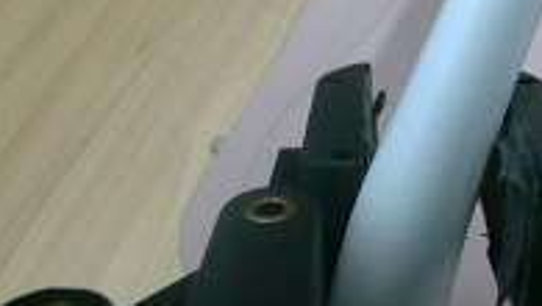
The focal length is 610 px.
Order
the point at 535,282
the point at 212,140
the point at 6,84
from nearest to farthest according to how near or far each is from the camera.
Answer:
the point at 535,282
the point at 212,140
the point at 6,84

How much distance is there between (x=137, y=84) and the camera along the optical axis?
1.236 ft

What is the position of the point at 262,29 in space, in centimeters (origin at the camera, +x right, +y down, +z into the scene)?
(-0.4, -7.5, 37.0)

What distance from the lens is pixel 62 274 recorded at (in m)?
0.341

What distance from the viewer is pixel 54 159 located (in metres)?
0.370

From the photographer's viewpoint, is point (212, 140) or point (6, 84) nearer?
point (212, 140)

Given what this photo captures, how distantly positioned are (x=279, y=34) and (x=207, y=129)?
7.1cm

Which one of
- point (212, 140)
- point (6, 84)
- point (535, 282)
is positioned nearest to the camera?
point (535, 282)

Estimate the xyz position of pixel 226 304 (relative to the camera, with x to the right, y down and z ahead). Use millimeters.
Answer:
(-4, 15, 64)

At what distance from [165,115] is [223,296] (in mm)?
304

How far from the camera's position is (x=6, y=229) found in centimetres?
36.0

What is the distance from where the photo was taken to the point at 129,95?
37.5cm

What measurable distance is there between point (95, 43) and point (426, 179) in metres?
0.346

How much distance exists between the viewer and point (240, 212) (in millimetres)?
80

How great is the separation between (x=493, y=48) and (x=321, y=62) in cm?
12.2

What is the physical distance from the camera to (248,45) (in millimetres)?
368

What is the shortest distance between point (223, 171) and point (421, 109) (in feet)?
0.405

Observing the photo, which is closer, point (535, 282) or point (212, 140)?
point (535, 282)

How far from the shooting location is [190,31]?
0.383 meters

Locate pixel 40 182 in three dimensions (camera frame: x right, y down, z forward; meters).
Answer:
(-0.125, 0.016, 0.366)

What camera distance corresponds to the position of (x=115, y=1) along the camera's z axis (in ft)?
1.333

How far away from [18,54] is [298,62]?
0.260 metres
